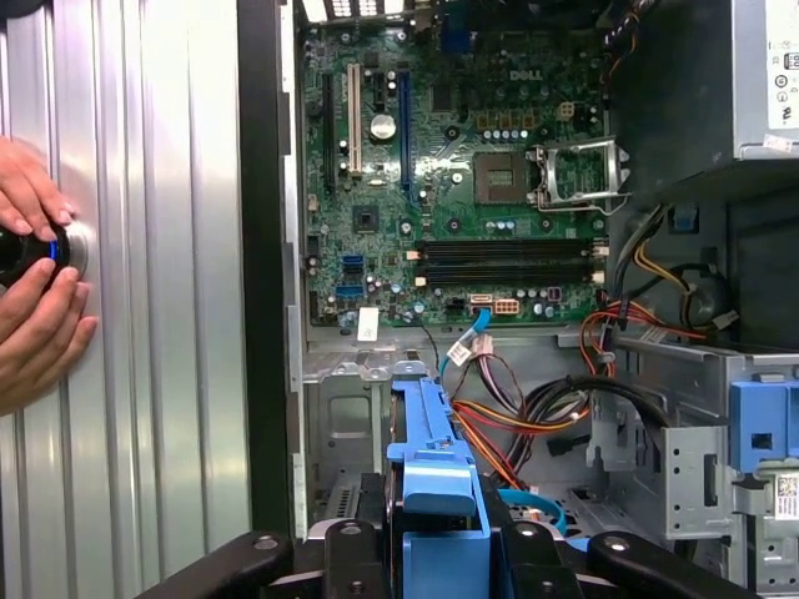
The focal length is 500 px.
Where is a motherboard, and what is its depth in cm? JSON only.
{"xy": [431, 124], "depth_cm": 39.9}
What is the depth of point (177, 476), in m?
0.42
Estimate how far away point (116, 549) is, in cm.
42.2
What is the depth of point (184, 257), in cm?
41.7
